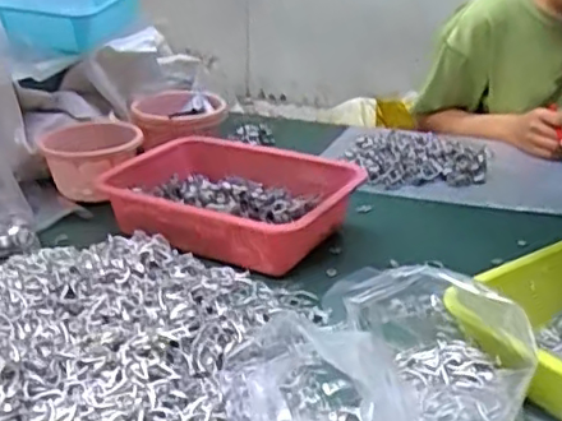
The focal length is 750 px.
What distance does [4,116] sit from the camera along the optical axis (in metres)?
1.038

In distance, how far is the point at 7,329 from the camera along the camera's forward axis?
65.2 centimetres

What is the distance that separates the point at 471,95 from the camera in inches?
51.02

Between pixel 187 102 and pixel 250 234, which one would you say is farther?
pixel 187 102

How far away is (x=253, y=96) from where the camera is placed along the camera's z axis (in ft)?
7.523

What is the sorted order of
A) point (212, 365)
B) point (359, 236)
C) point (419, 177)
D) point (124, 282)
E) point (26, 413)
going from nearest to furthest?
point (26, 413), point (212, 365), point (124, 282), point (359, 236), point (419, 177)

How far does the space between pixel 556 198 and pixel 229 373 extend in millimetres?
601

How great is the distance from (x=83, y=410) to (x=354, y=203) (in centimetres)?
52.8

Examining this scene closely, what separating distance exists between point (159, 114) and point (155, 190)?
0.211m

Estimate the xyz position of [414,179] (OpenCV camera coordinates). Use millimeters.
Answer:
(192, -46, 1103)

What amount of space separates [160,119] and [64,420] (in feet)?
2.016

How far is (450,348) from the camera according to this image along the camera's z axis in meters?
0.636

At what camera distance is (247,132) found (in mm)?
1288

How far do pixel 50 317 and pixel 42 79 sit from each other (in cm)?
51.0

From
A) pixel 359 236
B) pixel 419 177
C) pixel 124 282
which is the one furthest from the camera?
pixel 419 177

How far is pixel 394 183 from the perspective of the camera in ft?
3.577

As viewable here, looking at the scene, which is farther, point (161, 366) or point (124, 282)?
point (124, 282)

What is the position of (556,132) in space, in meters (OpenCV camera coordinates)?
(0.402, -0.116, 1.130)

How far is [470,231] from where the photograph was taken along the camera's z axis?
1.021 m

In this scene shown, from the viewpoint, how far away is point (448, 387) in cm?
60.4

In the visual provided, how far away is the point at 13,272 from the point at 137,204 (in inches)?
8.41

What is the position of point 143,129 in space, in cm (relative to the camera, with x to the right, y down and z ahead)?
(-20.7, -12.2, 111.4)

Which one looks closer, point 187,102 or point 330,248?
point 330,248
